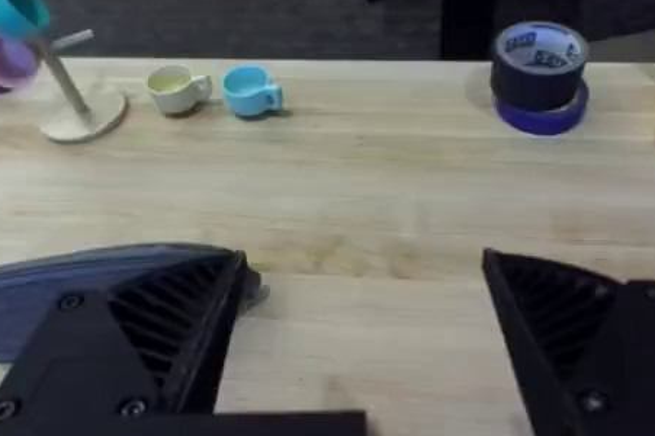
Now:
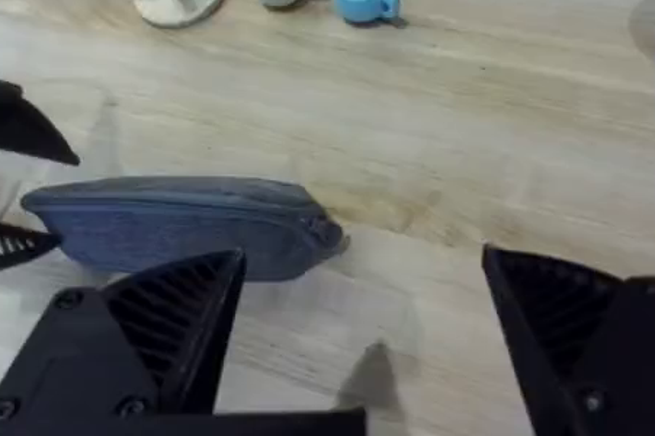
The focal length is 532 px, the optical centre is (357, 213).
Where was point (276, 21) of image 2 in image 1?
[176, 125]
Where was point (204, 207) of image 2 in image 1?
[128, 262]
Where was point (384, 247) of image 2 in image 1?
[301, 288]
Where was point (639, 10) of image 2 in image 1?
[469, 82]
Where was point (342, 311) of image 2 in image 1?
[271, 351]
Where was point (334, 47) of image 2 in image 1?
[232, 138]
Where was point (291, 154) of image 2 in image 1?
[204, 227]
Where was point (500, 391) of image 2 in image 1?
[426, 387]
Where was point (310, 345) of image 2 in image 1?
[245, 387]
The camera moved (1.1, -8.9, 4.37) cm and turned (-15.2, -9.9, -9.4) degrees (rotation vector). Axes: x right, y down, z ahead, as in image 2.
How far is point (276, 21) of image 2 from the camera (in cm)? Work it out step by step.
Match in image 1: (176, 125)
Lens distortion: small
With the camera's turn undone = (176, 125) rotated by (15.2, 9.9, 9.4) degrees = (292, -46)
Parallax in y = -46 - 21 = -67 px
Pixels from centre = -46 - 213 = -259 px
Depth = (focal length · move down - pixels from centre · move ahead) / parallax = (532 · (-8.9) - (-259) · 4.37) / (-67) = (-4734.8 - (-1131.83)) / (-67) = -3602.97 / (-67) = 53.8 cm
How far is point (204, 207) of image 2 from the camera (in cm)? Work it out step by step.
Match in image 1: (128, 262)
Lens distortion: small
With the camera's turn undone = (128, 262) rotated by (15.2, 9.9, 9.4) degrees = (234, 92)
Parallax in y = 92 - 207 = -115 px
Pixels from centre = 92 - 213 = -121 px
Depth = (focal length · move down - pixels from centre · move ahead) / parallax = (532 · (-8.9) - (-121) · 4.37) / (-115) = (-4734.8 - (-528.77)) / (-115) = -4206.03 / (-115) = 36.6 cm
